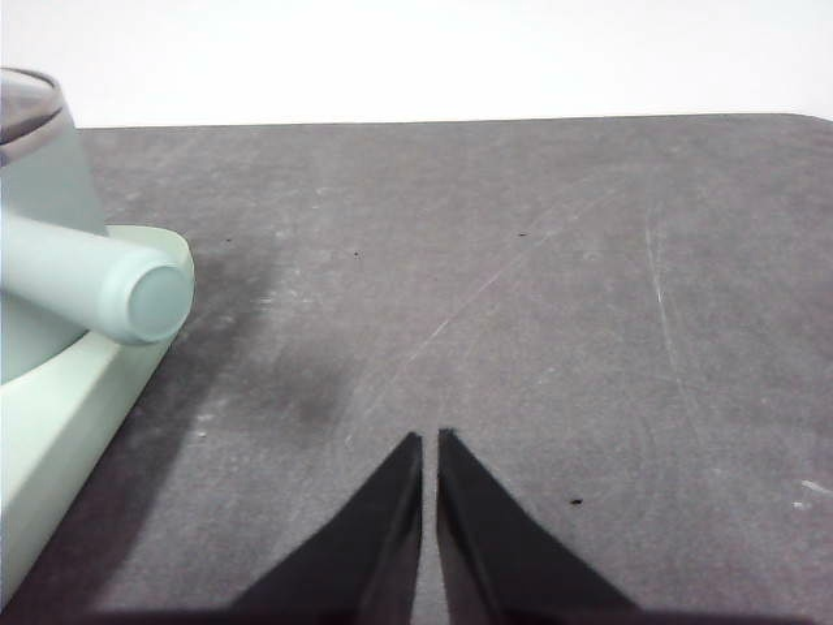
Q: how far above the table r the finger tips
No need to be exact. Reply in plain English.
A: The tool tip's height over the table is 11 centimetres.
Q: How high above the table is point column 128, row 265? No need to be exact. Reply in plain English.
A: Point column 128, row 265 is 12 centimetres above the table.
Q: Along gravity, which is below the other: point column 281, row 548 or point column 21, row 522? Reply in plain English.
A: The one that's lower is point column 281, row 548.
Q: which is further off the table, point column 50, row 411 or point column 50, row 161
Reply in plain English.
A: Of point column 50, row 411 and point column 50, row 161, point column 50, row 161 is higher.
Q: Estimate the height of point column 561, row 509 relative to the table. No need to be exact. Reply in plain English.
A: Measured up from the table, point column 561, row 509 is at 0 centimetres.
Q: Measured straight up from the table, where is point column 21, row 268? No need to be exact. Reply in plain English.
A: Measured up from the table, point column 21, row 268 is at 11 centimetres.
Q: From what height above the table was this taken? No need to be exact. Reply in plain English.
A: The lens's height over the table is 21 centimetres.
